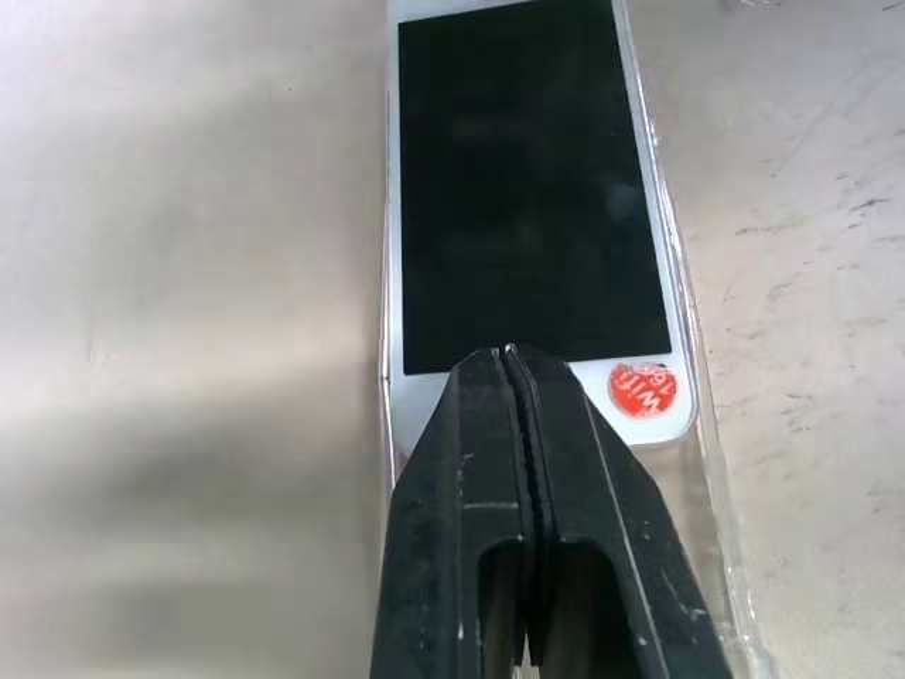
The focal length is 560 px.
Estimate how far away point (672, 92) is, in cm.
13.0
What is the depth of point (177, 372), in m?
0.124
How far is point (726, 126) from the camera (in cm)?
12.5
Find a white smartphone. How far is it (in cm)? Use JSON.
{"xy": [529, 215], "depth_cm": 11.9}
